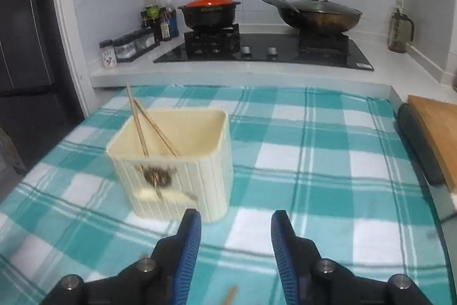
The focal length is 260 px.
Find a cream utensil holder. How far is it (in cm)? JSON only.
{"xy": [163, 183], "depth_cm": 32.4}
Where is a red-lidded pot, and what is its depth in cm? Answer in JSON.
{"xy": [207, 12], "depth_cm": 84.9}
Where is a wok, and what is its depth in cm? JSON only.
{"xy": [319, 16], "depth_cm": 71.1}
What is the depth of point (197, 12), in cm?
85.7
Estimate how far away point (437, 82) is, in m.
0.624
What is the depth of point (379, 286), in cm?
6.6
